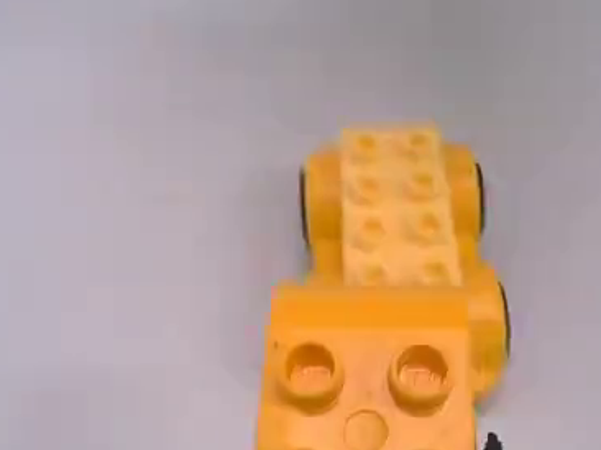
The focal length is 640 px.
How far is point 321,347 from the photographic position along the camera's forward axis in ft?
0.306

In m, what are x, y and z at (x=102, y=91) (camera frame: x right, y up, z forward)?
(-0.084, 0.057, 0.289)

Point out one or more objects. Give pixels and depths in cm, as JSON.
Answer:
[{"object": "block", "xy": [367, 422], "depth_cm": 8.9}]

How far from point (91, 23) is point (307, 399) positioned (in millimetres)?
277

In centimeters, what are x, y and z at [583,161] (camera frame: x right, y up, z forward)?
(11.0, 2.5, 24.1)

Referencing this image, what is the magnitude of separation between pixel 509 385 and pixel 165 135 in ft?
0.546

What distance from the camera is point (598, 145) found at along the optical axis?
0.806 ft

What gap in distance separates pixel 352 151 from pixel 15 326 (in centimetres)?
12.6

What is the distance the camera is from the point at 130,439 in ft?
0.633

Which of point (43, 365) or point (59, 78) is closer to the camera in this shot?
point (43, 365)

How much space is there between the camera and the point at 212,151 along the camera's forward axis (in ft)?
0.858

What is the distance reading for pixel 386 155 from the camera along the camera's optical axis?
197mm

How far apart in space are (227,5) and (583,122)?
0.574 ft

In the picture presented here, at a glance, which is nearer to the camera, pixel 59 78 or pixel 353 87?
pixel 353 87

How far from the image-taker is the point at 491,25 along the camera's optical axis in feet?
0.969

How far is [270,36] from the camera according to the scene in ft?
0.993

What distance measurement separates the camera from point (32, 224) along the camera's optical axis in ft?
0.812
